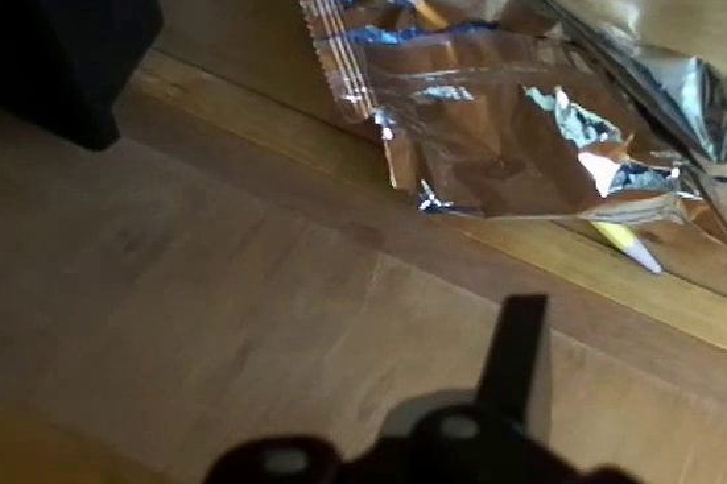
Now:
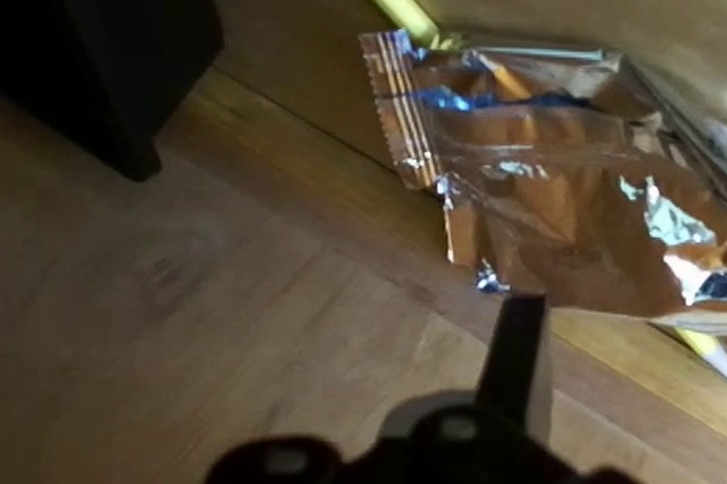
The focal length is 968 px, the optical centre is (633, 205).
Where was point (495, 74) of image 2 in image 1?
[416, 7]
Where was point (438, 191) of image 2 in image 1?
[376, 123]
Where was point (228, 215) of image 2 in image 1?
[181, 185]
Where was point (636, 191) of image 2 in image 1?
[548, 101]
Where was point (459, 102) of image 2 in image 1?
[387, 37]
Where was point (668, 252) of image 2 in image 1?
[581, 152]
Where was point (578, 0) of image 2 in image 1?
out of view
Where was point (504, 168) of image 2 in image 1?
[432, 93]
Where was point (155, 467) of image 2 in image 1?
[141, 411]
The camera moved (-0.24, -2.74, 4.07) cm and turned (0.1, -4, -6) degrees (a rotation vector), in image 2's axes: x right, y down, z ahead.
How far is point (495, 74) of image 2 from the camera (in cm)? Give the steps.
Same point in image 1: (416, 7)
Lens distortion: small
Corrected for the turn = (416, 7) rotated by (-0.1, 4, 6) degrees = (507, -7)
Shift in y = -7 - 74 = -81 px
Pixels from centre = -7 - 205 = -212 px
Depth = (focal length × move down - pixels from centre × move ahead) / shift = (968 × (-2.74) - (-212) × 4.07) / (-81) = (-2652.32 - (-862.84)) / (-81) = -1789.48 / (-81) = 22.1 cm
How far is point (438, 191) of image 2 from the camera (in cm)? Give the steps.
Same point in image 1: (376, 123)
Lens distortion: small
Corrected for the turn = (376, 123) rotated by (-0.1, 4, 6) degrees = (457, 103)
Shift in y = 103 - 191 = -88 px
Pixels from centre = 103 - 205 = -102 px
Depth = (focal length × move down - pixels from centre × move ahead) / shift = (968 × (-2.74) - (-102) × 4.07) / (-88) = (-2652.32 - (-415.14)) / (-88) = -2237.18 / (-88) = 25.4 cm
